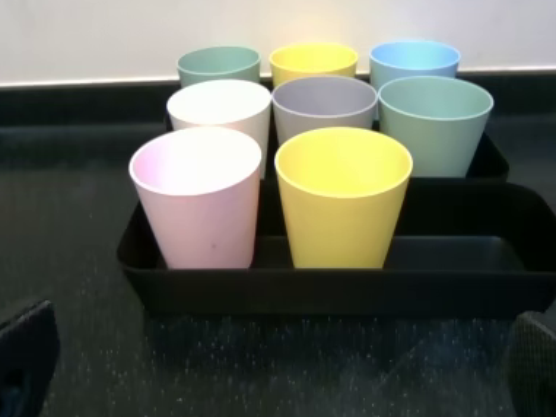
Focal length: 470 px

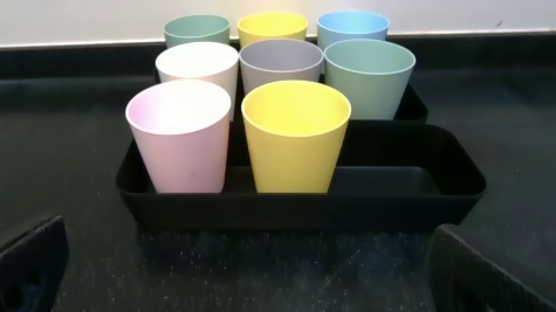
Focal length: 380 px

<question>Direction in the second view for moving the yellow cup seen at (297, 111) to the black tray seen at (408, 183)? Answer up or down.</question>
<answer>down</answer>
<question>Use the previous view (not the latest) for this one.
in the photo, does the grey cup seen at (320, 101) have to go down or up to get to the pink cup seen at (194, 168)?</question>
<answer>down</answer>
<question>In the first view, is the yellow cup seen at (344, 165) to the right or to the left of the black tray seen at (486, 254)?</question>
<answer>left</answer>
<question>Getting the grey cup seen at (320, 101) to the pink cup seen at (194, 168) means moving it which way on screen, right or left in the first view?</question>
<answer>left</answer>
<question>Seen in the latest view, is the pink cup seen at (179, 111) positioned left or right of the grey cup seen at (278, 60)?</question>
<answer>left</answer>
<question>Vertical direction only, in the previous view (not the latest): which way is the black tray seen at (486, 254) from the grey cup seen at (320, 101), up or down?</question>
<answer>down</answer>
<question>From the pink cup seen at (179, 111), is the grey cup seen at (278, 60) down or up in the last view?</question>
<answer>up</answer>
